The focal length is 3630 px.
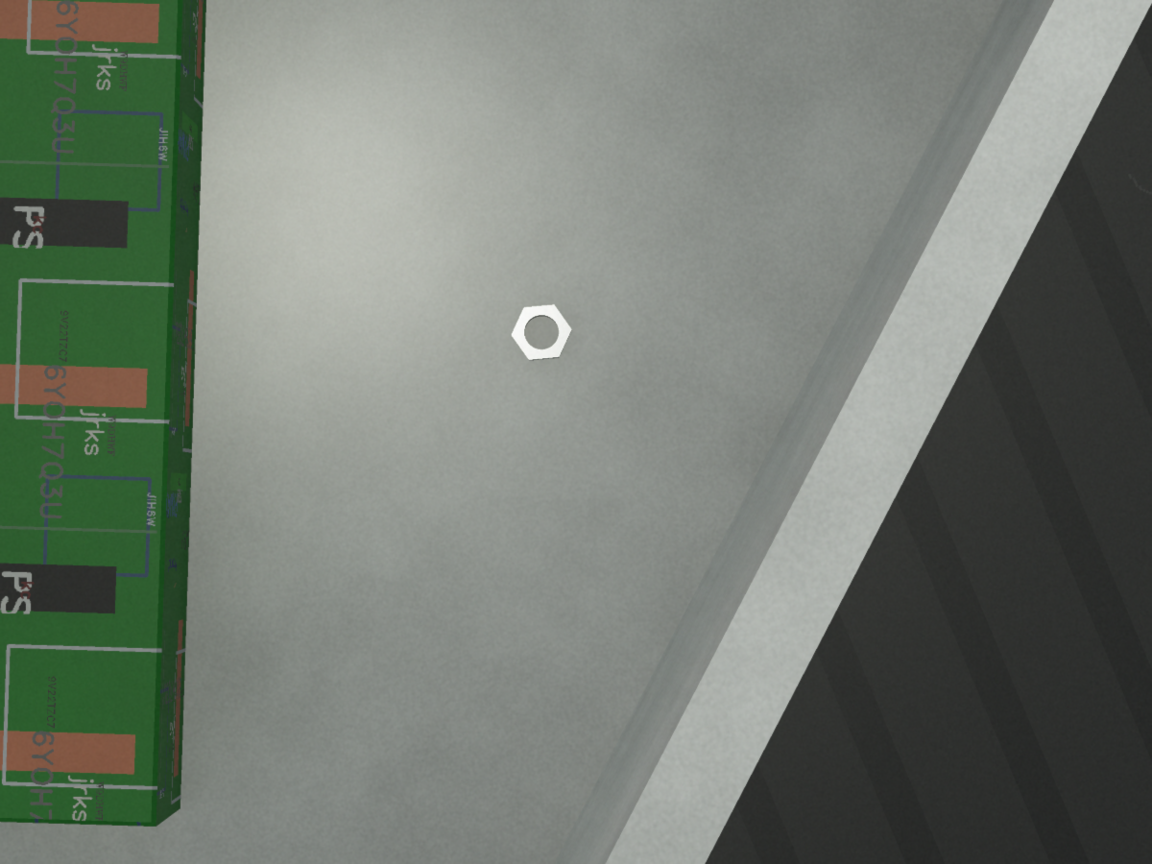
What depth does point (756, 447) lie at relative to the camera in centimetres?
67.4

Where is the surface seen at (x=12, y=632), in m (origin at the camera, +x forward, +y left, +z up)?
(0.633, 0.098, -0.035)

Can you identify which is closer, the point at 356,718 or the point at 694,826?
the point at 694,826

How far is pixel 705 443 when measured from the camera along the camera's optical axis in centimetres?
67.4

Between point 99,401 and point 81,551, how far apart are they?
26 millimetres

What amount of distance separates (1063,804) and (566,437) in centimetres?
11.5

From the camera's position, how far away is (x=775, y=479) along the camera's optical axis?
59.2 centimetres

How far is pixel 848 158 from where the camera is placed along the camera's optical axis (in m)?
0.675

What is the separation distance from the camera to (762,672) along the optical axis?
1.660ft

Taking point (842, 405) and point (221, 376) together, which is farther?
point (221, 376)

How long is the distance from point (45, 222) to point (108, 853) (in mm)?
121

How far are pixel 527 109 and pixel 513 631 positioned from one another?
0.318 feet

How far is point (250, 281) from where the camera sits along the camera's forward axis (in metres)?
0.674

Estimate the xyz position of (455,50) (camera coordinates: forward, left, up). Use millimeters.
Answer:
(675, 22, 71)

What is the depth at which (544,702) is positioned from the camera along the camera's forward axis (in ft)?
2.207

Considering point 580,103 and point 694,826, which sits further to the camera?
point 580,103

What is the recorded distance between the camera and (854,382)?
1.668 feet
